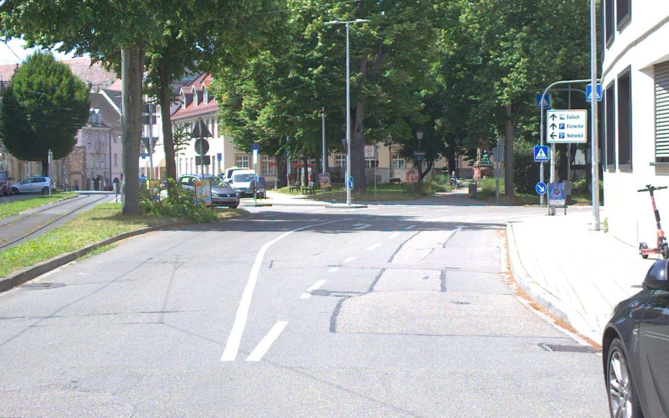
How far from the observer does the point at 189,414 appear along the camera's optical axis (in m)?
9.00

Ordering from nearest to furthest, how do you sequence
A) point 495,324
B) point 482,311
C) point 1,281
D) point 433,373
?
point 433,373 → point 495,324 → point 482,311 → point 1,281

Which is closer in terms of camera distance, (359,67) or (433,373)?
(433,373)

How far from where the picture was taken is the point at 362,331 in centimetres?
1386

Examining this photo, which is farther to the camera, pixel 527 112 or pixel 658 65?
pixel 527 112

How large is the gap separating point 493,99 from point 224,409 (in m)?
67.0

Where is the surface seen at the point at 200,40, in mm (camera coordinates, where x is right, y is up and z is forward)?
(-4903, 6160, 50511)

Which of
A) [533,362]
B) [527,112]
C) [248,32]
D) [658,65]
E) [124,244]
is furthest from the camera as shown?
[527,112]

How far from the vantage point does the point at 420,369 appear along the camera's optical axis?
36.7ft

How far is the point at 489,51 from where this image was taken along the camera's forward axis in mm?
75163

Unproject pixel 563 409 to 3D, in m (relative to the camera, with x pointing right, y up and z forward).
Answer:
(1.54, -1.34, 9.25)

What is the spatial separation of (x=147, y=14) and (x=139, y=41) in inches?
32.2

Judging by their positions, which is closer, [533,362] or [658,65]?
[533,362]

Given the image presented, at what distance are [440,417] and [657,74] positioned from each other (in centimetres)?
1798

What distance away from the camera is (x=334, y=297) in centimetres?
1793

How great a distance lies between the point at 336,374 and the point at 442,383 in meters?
0.87

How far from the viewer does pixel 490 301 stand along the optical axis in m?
17.6

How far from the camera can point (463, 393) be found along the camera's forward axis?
984cm

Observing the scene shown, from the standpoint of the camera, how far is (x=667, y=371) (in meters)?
6.74

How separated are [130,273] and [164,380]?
12.8m

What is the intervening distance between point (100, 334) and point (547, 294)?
6.39m

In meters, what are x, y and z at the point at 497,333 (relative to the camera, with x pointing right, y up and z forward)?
(1.64, -1.24, 13.84)

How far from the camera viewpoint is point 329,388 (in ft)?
32.7
